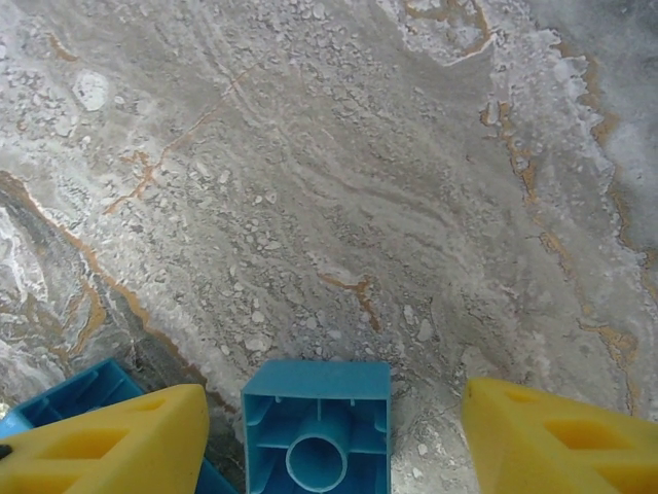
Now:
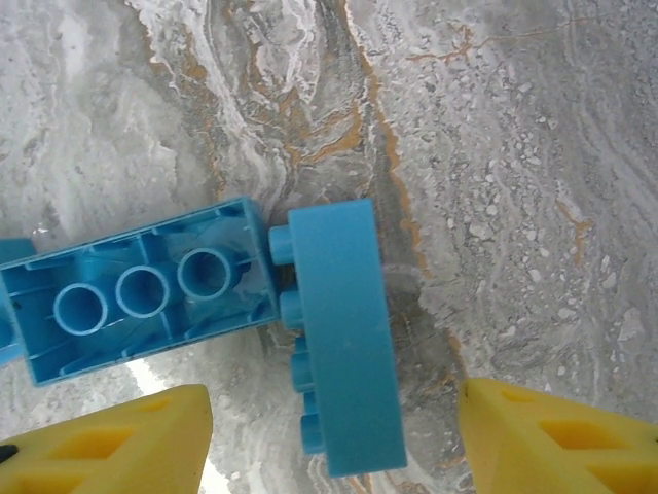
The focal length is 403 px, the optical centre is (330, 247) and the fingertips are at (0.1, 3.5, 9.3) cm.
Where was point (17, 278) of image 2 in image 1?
out of view
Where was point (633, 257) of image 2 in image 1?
[439, 292]
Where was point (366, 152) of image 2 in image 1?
[116, 320]
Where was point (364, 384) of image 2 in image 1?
out of view
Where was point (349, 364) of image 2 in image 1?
out of view
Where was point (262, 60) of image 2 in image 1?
out of view
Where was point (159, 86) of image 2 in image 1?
out of view
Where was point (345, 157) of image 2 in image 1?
[102, 334]
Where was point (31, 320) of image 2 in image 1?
out of view
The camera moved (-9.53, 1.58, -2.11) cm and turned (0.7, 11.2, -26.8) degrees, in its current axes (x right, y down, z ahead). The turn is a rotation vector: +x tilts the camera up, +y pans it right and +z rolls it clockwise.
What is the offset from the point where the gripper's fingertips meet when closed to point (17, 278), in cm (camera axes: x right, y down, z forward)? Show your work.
Match in image 1: out of view, so can't triangulate
Depth ≈ 9.8 cm
Right of the camera = (x - centre x) × depth / focal length = (17 - 330) × 9.8 / 403 = -7.6 cm
Down from the camera = (y - centre y) × depth / focal length = (278 - 247) × 9.8 / 403 = 0.8 cm
From the fingertips = (right, down, depth) - fingertips = (-7.6, 0.8, 9.8) - (0.1, 3.5, 9.3) = (-7.7, -2.7, 0.5) cm
Between the fingers? no
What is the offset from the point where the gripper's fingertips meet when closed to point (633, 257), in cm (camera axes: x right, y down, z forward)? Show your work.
Match in image 1: (439, 292)
Lens distortion: small
Without the rotation = (439, 292) rotated by (-0.7, -11.2, 26.8) degrees = (329, 321)
Disparity in x = 329 - 633 = -304 px
Pixels from centre = 329 - 330 = -1 px
Depth = (focal length × move right - pixels from centre × move ahead) / disparity = (403 × (-9.53) - (-1) × (-2.11)) / (-304) = (-3840.59 - 2.11) / (-304) = -3842.7 / (-304) = 12.6 cm
Right of the camera = (x - centre x) × depth / focal length = (633 - 330) × 12.6 / 403 = 9.5 cm
Down from the camera = (y - centre y) × depth / focal length = (257 - 247) × 12.6 / 403 = 0.3 cm
From the fingertips = (right, down, depth) - fingertips = (9.5, 0.3, 12.6) - (0.1, 3.5, 9.3) = (9.4, -3.2, 3.3) cm
Between the fingers? no
